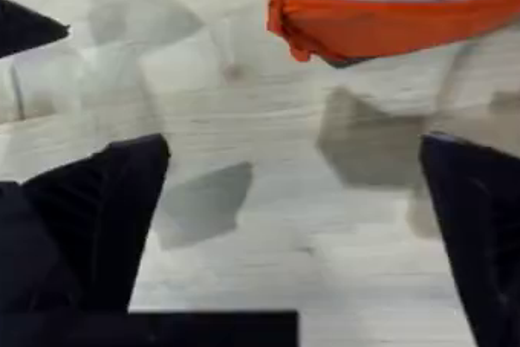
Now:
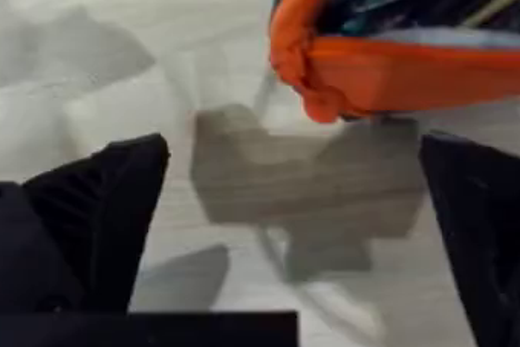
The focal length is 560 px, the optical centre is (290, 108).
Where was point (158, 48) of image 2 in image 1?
[206, 15]
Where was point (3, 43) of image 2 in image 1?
[101, 14]
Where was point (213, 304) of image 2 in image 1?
[241, 207]
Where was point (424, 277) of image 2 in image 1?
[395, 189]
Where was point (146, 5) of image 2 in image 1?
out of view
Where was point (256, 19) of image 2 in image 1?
out of view
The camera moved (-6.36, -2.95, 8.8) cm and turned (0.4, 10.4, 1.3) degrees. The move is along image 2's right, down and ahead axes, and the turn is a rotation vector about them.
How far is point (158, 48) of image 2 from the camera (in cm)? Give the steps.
Match in image 1: (206, 15)
Lens distortion: small
With the camera's turn undone = (206, 15) rotated by (-0.4, -10.4, -1.3) degrees = (96, 18)
Disparity in x = 96 - 158 = -62 px
Pixels from centre = 96 - 290 = -194 px
Depth = (focal length · move right - pixels from centre · move ahead) / disparity = (560 · (-6.36) - (-194) · 8.8) / (-62) = (-3561.6 - (-1707.2)) / (-62) = -1854.4 / (-62) = 29.9 cm
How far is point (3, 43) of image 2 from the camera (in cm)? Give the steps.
Match in image 1: (101, 14)
Lens distortion: small
With the camera's turn undone = (101, 14) rotated by (-0.4, -10.4, -1.3) degrees = (-23, 16)
Disparity in y = 16 - 43 = -27 px
Pixels from centre = 16 - 108 = -92 px
Depth = (focal length · move down - pixels from centre · move ahead) / disparity = (560 · (-2.95) - (-92) · 8.8) / (-27) = (-1652 - (-809.6)) / (-27) = -842.4 / (-27) = 31.2 cm
